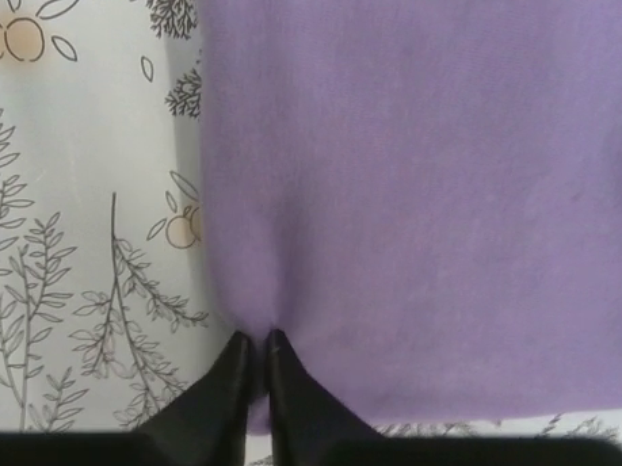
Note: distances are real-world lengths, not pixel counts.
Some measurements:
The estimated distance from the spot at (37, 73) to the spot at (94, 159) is 2 cm.
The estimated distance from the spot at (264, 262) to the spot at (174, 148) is 4 cm.
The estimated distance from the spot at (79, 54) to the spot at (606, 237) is 15 cm.
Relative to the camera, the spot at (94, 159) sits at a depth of 13 cm.
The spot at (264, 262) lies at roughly 15 cm from the camera.
